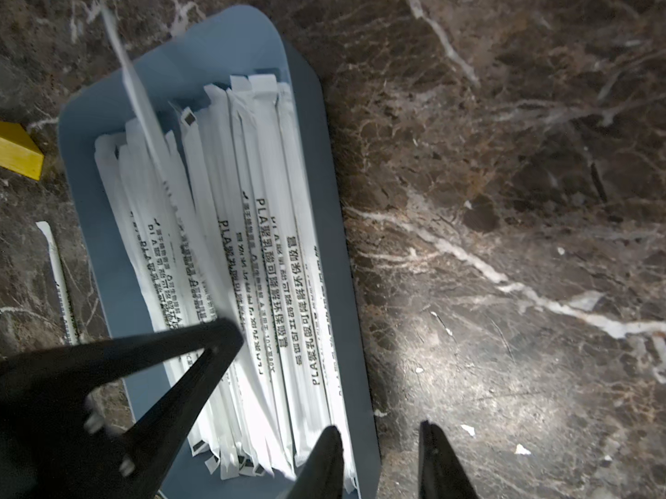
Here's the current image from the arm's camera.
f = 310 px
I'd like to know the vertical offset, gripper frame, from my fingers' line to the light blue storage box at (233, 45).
10.9 cm up
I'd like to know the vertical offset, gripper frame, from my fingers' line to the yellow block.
4.4 cm up
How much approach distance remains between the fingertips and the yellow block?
22.2 cm
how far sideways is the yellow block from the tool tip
33.2 cm left
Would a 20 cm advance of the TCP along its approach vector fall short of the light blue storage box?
no
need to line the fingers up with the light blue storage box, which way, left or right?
left
